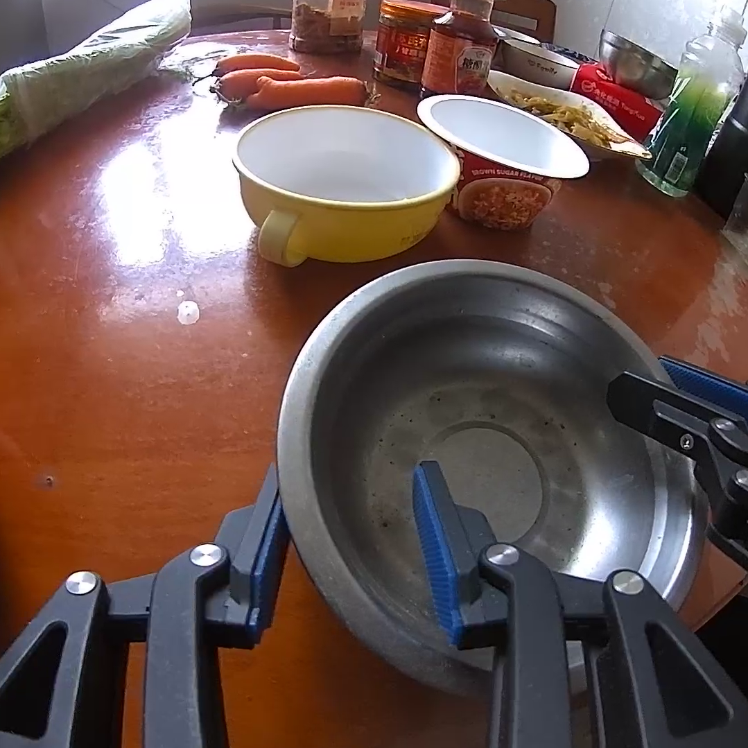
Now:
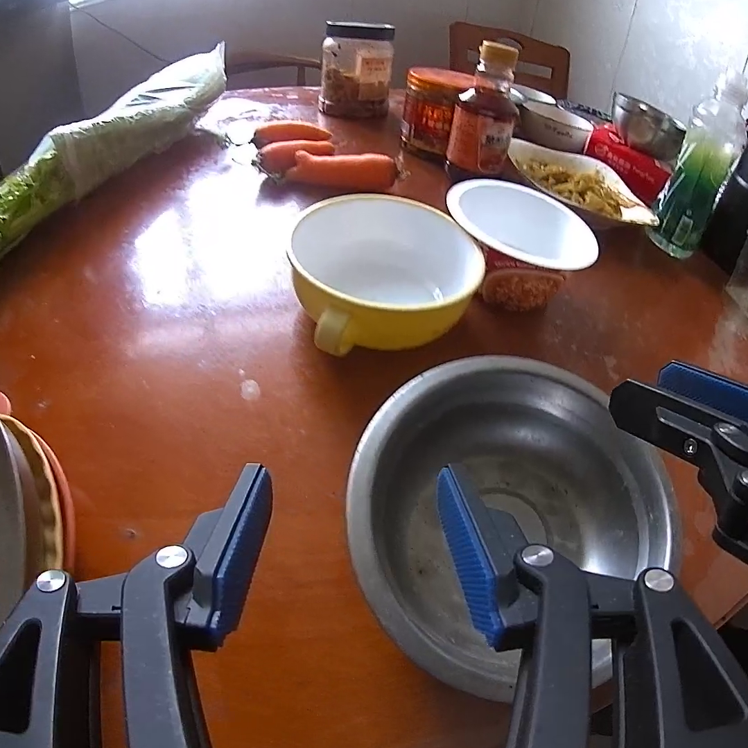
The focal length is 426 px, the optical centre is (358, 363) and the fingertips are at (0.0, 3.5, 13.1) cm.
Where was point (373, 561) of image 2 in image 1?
[312, 511]
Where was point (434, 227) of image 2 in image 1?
[404, 135]
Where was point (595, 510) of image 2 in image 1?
[598, 450]
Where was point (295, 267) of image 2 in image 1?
[241, 171]
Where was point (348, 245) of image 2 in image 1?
[306, 155]
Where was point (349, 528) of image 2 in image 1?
[280, 464]
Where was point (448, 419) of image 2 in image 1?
[418, 334]
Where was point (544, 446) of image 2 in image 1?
[535, 371]
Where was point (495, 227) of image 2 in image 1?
[472, 134]
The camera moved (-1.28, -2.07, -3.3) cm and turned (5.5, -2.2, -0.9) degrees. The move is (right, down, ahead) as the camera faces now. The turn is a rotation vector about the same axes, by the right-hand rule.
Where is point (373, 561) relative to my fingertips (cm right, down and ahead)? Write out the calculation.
Same point in image 1: (312, 511)
Lens distortion: noticeable, but triangulation still works here
Without the rotation = (312, 511) rotated by (-5.5, 2.2, 0.9) degrees = (324, 557)
Disparity in x = 324 − 373 = -49 px
Pixels from centre = 324 − 358 = -34 px
Depth = (focal length × move right − pixels from centre × move ahead) / disparity = (426 × (-1.28) − (-34) × (-3.3)) / (-49) = (-545.28 − 112.2) / (-49) = -657.48 / (-49) = 13.4 cm
Right of the camera ≈ 0.5 cm
Down from the camera ≈ 6.7 cm
From the fingertips = (right, down, depth) − fingertips = (0.5, 6.7, 13.4) − (0.0, 3.5, 13.1) = (0.5, 3.2, 0.3) cm
Between the fingers? no
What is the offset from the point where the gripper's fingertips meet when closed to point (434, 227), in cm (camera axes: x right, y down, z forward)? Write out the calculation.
Same point in image 1: (404, 135)
Lens distortion: too large to triangulate
Depth ≈ 26.4 cm
Right of the camera ≈ 4.9 cm
Down from the camera ≈ -8.9 cm
From the fingertips = (right, down, depth) − fingertips = (4.9, -8.9, 26.4) − (0.0, 3.5, 13.1) = (4.9, -12.4, 13.3) cm
Between the fingers? no
